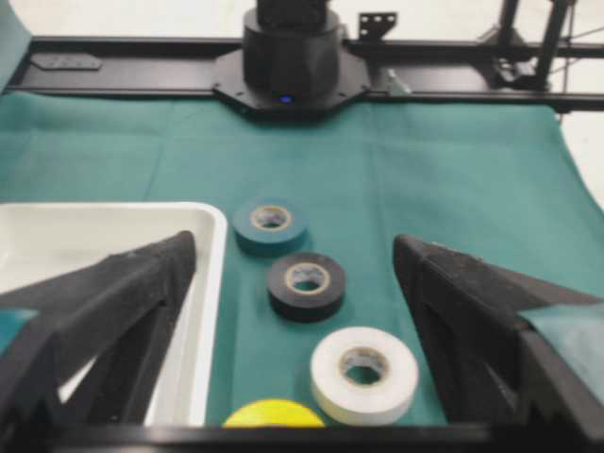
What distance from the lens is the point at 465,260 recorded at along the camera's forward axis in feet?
0.434

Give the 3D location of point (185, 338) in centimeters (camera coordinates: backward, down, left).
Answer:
(-48.0, 9.4, 8.7)

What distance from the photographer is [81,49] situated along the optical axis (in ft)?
2.990

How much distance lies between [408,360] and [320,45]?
0.442 metres

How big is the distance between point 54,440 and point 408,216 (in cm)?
54.5

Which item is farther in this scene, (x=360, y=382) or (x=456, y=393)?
(x=360, y=382)

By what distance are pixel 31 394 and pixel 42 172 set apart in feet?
2.048

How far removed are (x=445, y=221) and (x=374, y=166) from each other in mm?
115

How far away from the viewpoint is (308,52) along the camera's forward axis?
0.737 metres

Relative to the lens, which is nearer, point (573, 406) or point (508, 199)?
point (573, 406)

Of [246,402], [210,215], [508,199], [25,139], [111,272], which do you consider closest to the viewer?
[111,272]

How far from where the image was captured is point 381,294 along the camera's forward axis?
0.521 metres

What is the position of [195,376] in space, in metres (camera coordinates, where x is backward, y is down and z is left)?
(-0.403, 0.104, 0.066)

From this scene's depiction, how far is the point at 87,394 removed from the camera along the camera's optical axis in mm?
126

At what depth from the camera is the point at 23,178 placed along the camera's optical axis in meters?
0.651

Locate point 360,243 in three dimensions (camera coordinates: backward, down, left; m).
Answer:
(-0.575, 0.021, -0.064)

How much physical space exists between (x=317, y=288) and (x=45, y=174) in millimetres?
342

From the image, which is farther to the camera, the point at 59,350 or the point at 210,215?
the point at 210,215

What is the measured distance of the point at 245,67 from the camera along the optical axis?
0.781m

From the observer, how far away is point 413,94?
79.9 cm

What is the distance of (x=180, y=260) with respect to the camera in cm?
14.8

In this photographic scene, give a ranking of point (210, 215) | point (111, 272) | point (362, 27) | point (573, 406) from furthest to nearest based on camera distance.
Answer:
point (362, 27), point (210, 215), point (111, 272), point (573, 406)

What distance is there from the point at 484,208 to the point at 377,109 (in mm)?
229
